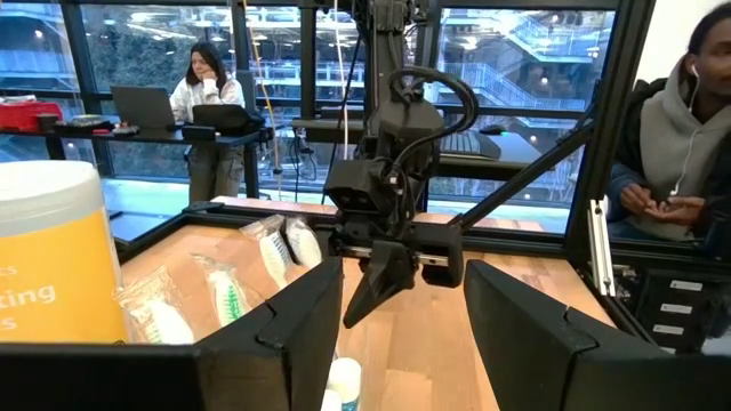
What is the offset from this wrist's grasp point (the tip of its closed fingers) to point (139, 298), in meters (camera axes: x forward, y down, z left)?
(0.090, 0.030, 0.135)

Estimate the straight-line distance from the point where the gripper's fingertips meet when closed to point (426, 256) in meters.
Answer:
0.231

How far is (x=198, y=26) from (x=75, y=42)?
1.187 meters

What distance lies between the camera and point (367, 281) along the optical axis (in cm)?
31.2

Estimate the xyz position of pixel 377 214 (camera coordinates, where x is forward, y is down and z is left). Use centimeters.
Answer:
(34.5, 0.5, -0.8)

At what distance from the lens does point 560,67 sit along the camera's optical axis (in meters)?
3.143

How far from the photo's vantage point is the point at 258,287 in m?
0.532

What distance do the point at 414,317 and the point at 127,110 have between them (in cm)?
229.4

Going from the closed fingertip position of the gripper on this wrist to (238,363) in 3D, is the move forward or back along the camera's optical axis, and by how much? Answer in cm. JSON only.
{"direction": "back", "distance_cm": 6.8}

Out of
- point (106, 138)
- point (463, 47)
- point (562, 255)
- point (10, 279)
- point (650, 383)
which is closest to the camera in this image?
point (650, 383)

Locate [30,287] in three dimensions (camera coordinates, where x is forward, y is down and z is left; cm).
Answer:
(25.4, 5.4, 23.5)

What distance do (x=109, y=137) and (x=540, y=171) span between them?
7.000 feet

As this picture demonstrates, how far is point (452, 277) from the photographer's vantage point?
1.141 ft

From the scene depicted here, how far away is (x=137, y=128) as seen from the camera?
2.054 metres

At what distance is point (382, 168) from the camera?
1.072 feet

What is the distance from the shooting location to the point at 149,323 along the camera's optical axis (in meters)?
0.191

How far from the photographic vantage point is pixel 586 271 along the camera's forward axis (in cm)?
59.3

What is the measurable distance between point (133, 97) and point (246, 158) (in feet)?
2.291

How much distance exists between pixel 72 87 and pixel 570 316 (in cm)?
451.2

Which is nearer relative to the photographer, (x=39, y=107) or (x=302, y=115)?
(x=302, y=115)

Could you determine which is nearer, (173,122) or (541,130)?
(173,122)

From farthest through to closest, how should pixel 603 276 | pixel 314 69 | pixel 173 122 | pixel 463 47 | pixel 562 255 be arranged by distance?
pixel 463 47 → pixel 173 122 → pixel 314 69 → pixel 562 255 → pixel 603 276

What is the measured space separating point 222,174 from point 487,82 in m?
2.387

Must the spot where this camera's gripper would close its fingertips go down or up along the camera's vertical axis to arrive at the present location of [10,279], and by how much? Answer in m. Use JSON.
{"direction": "down", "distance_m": 0.028}

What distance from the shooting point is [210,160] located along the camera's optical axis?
218.8cm

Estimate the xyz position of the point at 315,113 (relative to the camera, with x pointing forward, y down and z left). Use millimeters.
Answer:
(1193, -308, 172)

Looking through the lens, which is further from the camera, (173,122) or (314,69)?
(173,122)
